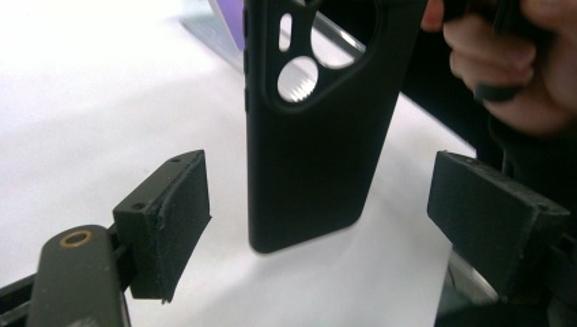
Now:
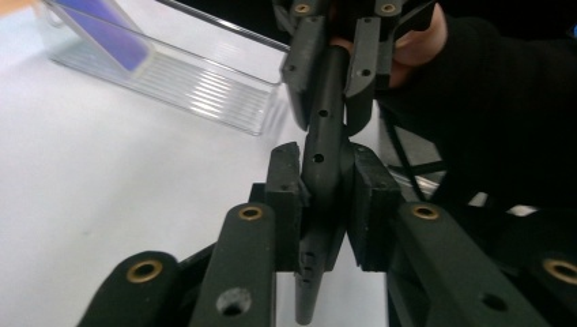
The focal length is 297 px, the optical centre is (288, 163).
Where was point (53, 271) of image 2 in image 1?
[105, 190]
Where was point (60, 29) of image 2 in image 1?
[200, 1]
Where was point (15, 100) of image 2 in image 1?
[142, 43]
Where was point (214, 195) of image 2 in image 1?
hidden
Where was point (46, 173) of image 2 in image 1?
[137, 108]
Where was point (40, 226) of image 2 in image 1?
[112, 148]
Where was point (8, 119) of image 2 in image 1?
[130, 56]
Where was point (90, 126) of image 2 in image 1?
[188, 83]
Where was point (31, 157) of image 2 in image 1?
[132, 90]
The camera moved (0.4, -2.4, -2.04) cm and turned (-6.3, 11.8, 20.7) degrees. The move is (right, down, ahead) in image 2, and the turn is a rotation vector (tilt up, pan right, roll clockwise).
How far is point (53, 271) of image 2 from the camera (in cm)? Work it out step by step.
Match in image 1: (105, 190)
Lens distortion: small
With the camera's turn undone = (105, 190) rotated by (6.3, -11.8, -20.7) degrees = (33, 244)
Parallax in y = 244 − 271 = -27 px
Pixels from centre = 244 − 163 = 81 px
Depth = (focal length × move down − pixels from centre × move ahead) ÷ parallax = (297 × (-2.4) − 81 × (-2.04)) ÷ (-27) = (-712.8 − (-165.24)) ÷ (-27) = -547.56 ÷ (-27) = 20.3 cm
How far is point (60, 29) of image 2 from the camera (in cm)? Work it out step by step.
Match in image 1: (200, 1)
Lens distortion: small
With the camera's turn undone = (200, 1) rotated by (6.3, -11.8, -20.7) degrees = (50, -3)
Parallax in y = -3 − 29 = -32 px
Pixels from centre = -3 − 163 = -166 px
Depth = (focal length × move down − pixels from centre × move ahead) ÷ parallax = (297 × (-2.4) − (-166) × (-2.04)) ÷ (-32) = (-712.8 − 338.64) ÷ (-32) = -1051.44 ÷ (-32) = 32.9 cm
